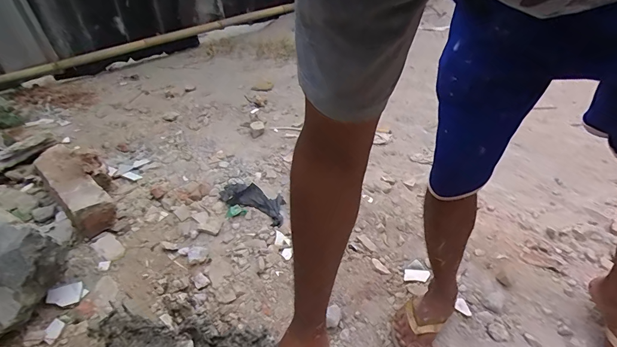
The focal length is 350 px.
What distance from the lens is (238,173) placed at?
1.345 metres

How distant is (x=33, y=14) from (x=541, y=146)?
209.2 centimetres

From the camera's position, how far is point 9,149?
3.659ft

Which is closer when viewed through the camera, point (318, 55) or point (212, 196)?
point (318, 55)

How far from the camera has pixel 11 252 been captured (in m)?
0.685

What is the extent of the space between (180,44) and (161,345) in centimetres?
212.6

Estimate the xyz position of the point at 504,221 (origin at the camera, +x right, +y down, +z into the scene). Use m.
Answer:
(0.665, 0.163, 1.171)

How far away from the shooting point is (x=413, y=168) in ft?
4.733

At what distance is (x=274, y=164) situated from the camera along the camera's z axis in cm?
145.8

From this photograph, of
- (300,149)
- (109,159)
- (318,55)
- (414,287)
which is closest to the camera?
(318,55)

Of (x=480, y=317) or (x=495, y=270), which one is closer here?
(x=480, y=317)

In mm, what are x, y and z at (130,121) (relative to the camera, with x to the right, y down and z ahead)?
(-868, -252, 1681)

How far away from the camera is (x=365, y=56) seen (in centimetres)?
25.7

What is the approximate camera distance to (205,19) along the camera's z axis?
2.599 meters

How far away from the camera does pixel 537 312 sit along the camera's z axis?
94.0cm

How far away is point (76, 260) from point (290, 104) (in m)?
1.304

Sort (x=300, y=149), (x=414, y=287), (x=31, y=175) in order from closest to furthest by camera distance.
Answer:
(x=300, y=149)
(x=414, y=287)
(x=31, y=175)

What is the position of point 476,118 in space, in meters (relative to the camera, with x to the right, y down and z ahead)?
(0.287, -0.093, 0.589)

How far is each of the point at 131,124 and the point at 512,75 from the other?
63.57 inches

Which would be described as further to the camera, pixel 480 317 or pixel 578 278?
pixel 578 278

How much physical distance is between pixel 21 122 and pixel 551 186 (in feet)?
7.136

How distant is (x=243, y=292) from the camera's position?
3.045 ft

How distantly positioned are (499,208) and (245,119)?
122.4 centimetres
